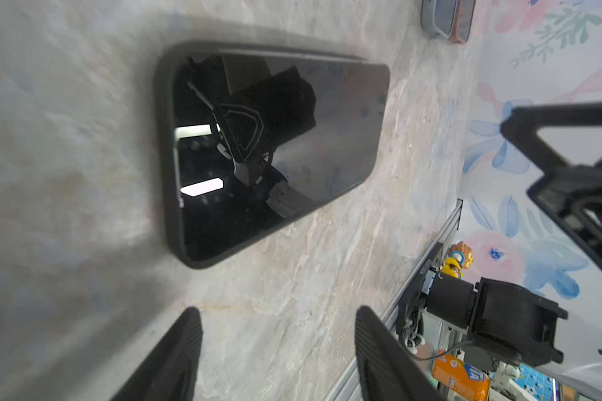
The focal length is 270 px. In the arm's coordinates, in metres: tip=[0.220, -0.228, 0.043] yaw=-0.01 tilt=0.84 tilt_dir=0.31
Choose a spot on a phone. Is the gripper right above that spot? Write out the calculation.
Phone: pixel (269, 118)
Where the gripper would land: (215, 277)
Gap right in the image: about 0.020 m
Gap up in the image: about 0.062 m
Image right, in the arm's axes = (cos(yaw), sin(yaw)) = (cos(-0.01), sin(-0.01)) = (1.000, -0.010)
Image up, in the arm's axes = (-sin(yaw), cos(yaw)) = (0.010, 1.000)
Move = gap right * image right + gap up * image up = 0.020 * (1.000, -0.010) + 0.062 * (0.010, 1.000) = (0.021, 0.062) m
New position = tip + move = (0.220, -0.228) + (0.021, 0.062) = (0.241, -0.166) m
Distance to move = sqrt(0.021^2 + 0.062^2) = 0.065 m
Lined up (within 0.02 m)? 0.065 >= 0.02, so no
